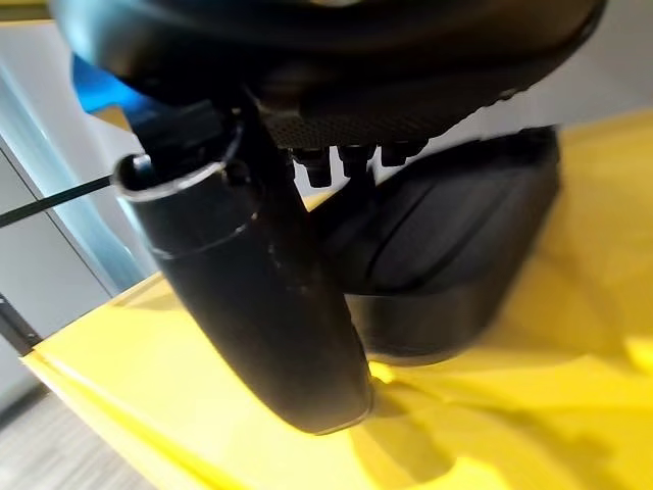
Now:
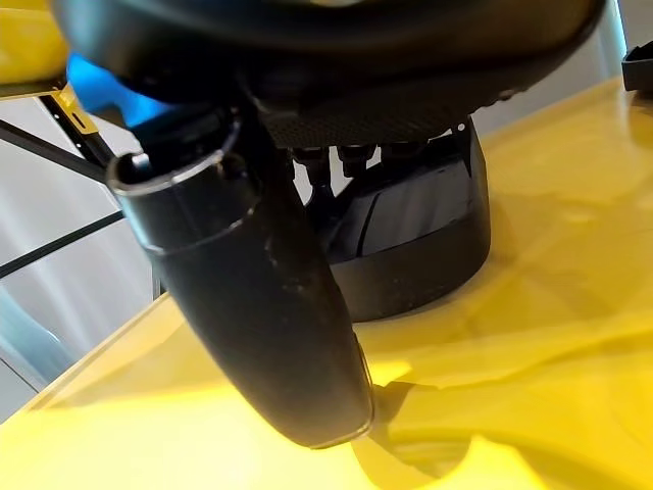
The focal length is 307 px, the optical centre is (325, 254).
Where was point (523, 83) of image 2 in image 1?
on the gripper
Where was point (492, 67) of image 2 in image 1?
on the gripper
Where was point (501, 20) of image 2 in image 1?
on the gripper
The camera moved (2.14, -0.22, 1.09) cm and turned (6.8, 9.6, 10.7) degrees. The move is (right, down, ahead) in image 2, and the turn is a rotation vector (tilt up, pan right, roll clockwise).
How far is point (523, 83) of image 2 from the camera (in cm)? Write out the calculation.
In image 1: it moves with the camera, so can't triangulate
Depth ≈ 5.5 cm
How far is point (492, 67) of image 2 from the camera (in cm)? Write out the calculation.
In image 1: it moves with the camera, so can't triangulate
Depth ≈ 5.0 cm
